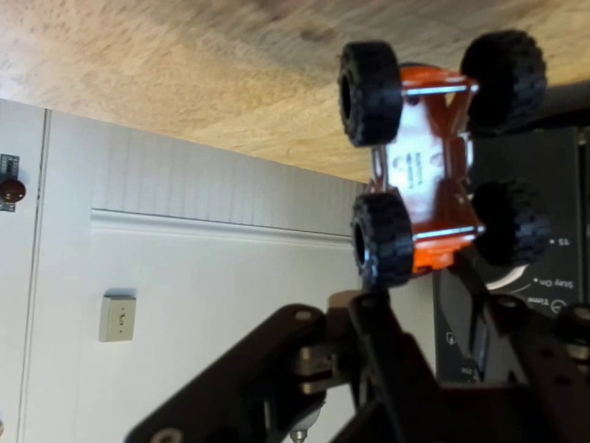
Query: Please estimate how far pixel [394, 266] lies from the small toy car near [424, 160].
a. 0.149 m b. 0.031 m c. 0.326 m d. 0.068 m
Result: b. 0.031 m
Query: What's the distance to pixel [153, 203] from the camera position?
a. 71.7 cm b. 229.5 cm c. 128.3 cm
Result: c. 128.3 cm
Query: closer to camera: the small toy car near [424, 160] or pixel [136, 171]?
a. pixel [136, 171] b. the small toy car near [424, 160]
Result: b. the small toy car near [424, 160]
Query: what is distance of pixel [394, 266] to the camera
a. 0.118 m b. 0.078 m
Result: a. 0.118 m
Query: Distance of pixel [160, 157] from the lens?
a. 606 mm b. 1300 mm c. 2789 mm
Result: b. 1300 mm
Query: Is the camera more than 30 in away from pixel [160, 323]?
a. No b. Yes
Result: b. Yes
